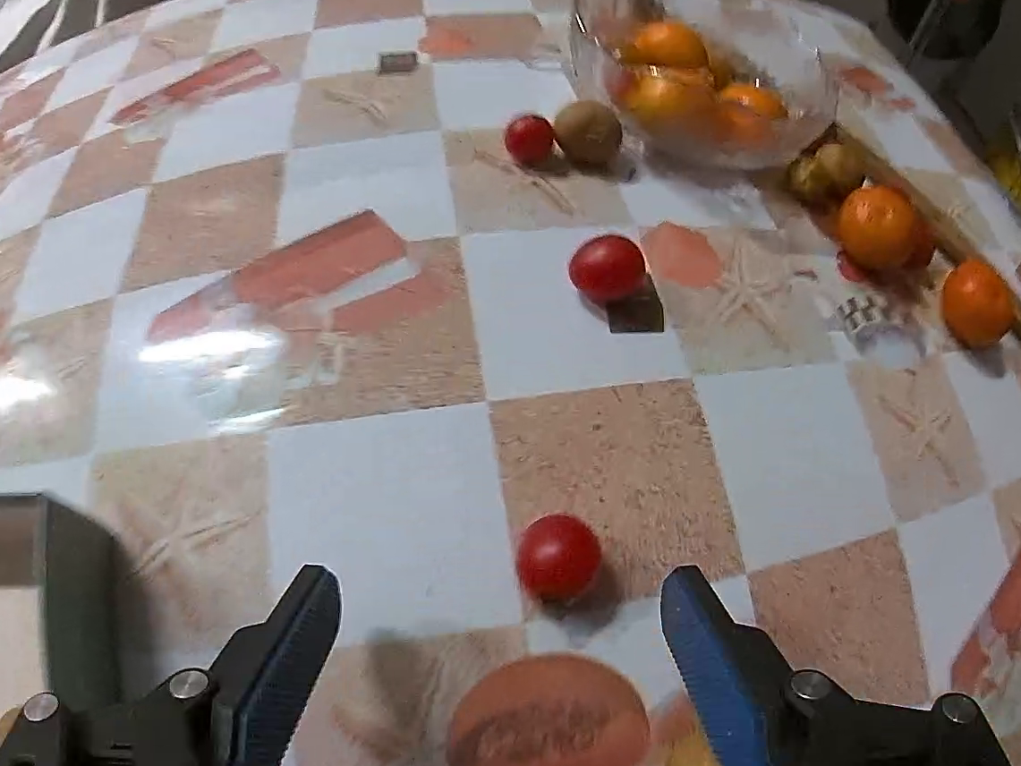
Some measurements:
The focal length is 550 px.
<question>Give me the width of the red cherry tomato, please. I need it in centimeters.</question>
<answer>2.1</answer>
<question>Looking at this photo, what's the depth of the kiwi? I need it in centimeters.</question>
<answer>18.8</answer>
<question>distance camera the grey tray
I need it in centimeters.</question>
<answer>10.3</answer>
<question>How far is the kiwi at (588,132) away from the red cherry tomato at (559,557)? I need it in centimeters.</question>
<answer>15.6</answer>
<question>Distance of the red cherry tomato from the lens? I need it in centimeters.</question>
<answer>12.8</answer>
